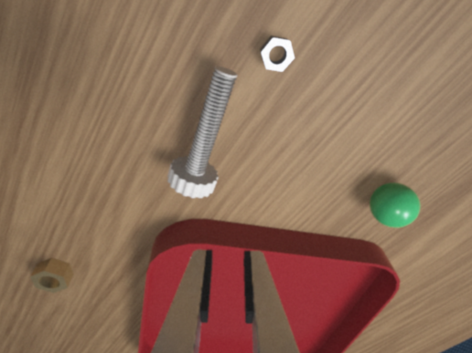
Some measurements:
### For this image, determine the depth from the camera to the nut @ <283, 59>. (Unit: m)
0.203m

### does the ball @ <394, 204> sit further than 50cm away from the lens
no

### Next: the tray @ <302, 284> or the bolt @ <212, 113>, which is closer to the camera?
the bolt

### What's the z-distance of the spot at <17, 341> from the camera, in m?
0.398m

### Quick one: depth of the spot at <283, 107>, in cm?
23.1cm

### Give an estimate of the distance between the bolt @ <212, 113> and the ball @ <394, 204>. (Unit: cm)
16.9cm

